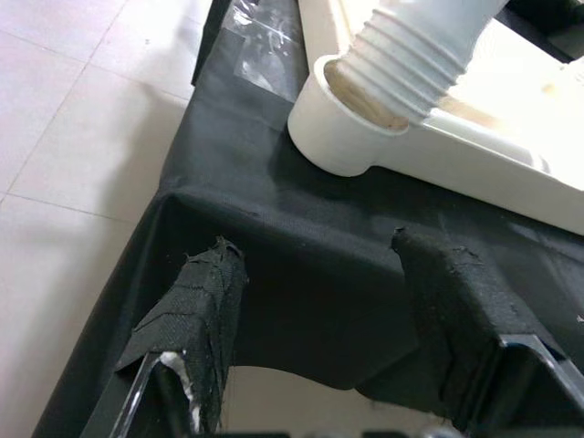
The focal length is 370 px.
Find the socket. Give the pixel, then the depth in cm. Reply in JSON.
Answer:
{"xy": [352, 127], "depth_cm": 17.8}

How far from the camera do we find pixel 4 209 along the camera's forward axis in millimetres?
744

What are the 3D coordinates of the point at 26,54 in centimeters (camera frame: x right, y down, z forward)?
(-69.3, -42.9, 94.6)

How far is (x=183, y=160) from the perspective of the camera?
0.561 ft

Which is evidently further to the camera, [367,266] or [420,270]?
[367,266]

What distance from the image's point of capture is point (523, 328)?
0.212ft

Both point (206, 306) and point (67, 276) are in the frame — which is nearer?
point (206, 306)

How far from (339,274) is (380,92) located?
0.293 ft

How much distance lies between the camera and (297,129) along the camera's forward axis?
204 mm

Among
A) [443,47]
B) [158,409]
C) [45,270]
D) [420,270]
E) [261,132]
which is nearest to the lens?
[158,409]

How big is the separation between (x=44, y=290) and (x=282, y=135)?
706 mm

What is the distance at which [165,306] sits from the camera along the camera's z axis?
0.07m

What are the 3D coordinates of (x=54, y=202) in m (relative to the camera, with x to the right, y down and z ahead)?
(-0.521, -0.040, 0.796)

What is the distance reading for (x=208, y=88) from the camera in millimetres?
208

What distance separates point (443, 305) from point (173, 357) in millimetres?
54

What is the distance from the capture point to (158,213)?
15.9cm

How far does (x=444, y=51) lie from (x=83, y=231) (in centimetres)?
82.8

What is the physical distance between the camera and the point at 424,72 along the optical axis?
160 millimetres
